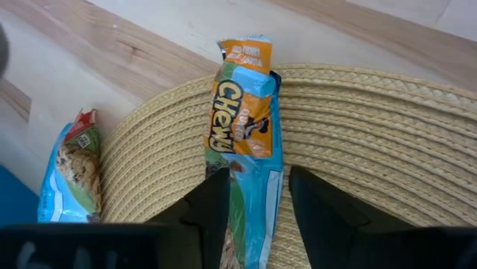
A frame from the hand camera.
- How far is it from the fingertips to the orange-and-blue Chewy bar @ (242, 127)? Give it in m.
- 0.029 m.
